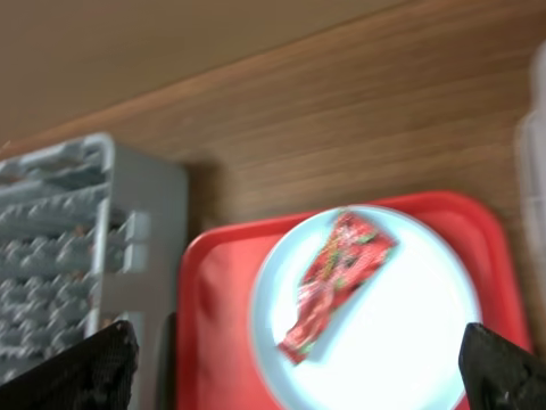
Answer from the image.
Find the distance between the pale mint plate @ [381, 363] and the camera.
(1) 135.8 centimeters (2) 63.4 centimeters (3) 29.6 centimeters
(3)

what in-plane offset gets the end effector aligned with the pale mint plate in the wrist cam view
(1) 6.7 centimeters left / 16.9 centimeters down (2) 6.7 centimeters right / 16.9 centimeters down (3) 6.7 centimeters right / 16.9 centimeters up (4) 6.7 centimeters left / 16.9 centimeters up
(2)

